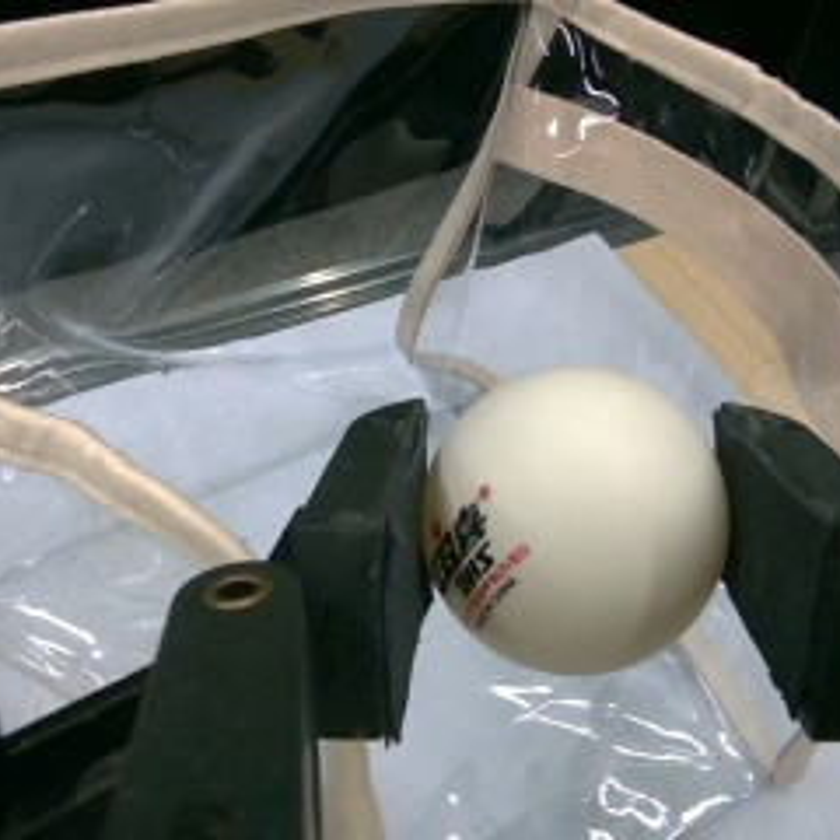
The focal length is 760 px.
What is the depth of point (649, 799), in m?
0.260
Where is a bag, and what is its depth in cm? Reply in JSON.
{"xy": [169, 229], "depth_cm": 21.3}
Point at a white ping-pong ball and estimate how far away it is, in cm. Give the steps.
Position in the image: (575, 495)
Endpoints: (425, 521), (726, 521)
Apparent size = 726 - 425 = 301 px
Actual size: about 3.4 cm
Distance = focal length * actual size / apparent size = 760 * 3.4 / 301 = 8.6 cm
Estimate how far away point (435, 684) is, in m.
0.278
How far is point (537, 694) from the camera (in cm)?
27.9
